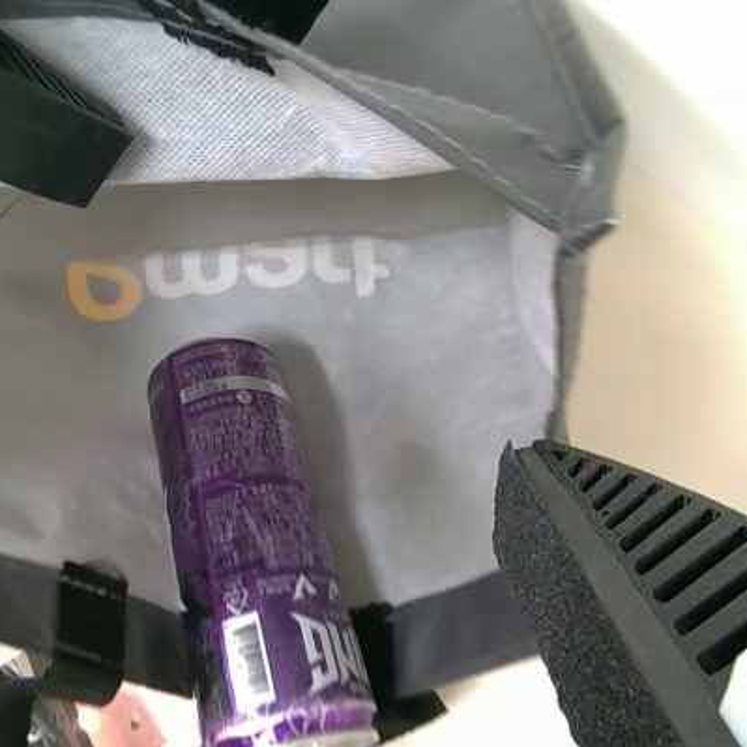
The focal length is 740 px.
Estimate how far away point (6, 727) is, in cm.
31.1
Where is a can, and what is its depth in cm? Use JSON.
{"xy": [251, 532], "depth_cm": 24.5}
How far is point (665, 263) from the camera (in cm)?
38.7
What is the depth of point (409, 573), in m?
0.264
